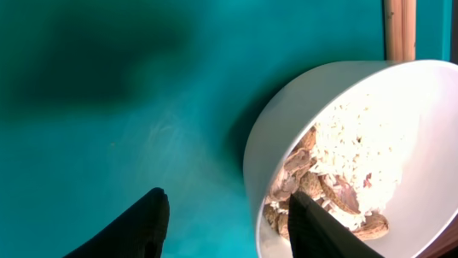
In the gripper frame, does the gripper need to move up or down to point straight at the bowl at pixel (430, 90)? up
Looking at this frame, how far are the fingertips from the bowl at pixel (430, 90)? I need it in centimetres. roughly 11.1 cm
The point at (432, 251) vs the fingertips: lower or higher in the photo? lower
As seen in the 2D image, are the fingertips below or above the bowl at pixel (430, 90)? below
